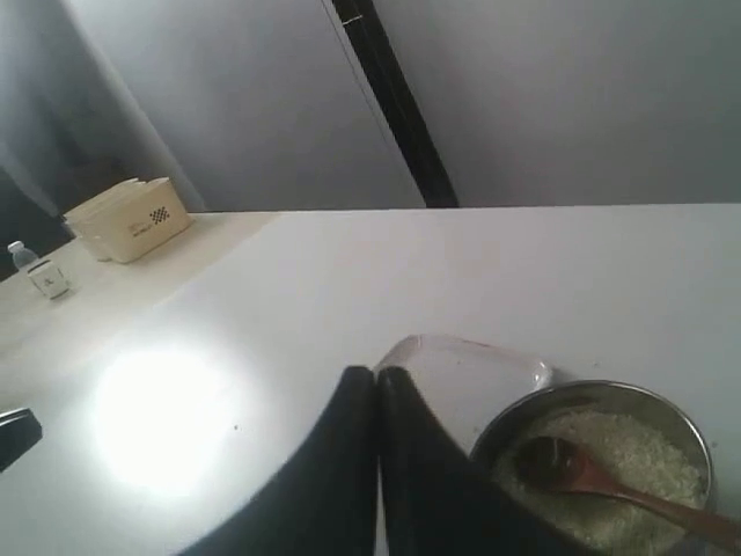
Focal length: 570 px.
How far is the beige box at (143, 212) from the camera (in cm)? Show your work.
True size ≈ 31.8 cm
Edge pixels: (85, 245), (176, 194)
Size in the image = √((176 - 85)² + (245 - 194)²) = 104 px
Distance from the camera = focal length × true size / size in the image = 570 × 31.8 / 104 = 174.3 cm
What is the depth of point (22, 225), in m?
2.606
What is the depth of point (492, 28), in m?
1.137
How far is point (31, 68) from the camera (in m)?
3.127
